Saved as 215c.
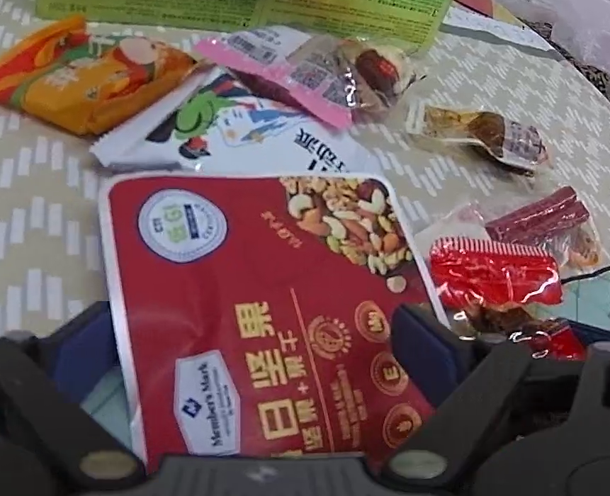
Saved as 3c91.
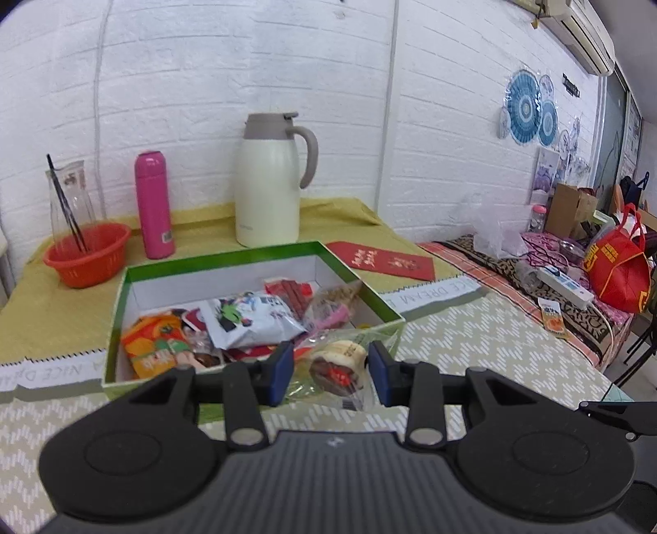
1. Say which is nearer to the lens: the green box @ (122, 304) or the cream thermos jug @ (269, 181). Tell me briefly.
The green box, by the look of it.
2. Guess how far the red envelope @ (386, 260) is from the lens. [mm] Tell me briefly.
Roughly 569 millimetres from the viewpoint.
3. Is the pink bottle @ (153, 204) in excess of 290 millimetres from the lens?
Yes.
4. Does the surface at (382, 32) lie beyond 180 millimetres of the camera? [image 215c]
Yes.
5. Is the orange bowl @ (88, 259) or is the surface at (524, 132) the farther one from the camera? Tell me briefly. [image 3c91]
The surface at (524, 132), by depth.
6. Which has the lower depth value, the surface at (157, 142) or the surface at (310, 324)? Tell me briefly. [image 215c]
It looks like the surface at (310, 324) is nearer.
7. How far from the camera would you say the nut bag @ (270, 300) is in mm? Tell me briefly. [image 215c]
158 millimetres, roughly.
